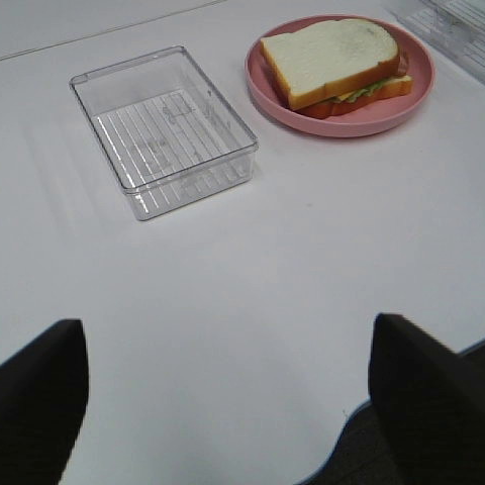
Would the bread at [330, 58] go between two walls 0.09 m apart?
No

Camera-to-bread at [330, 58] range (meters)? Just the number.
0.537

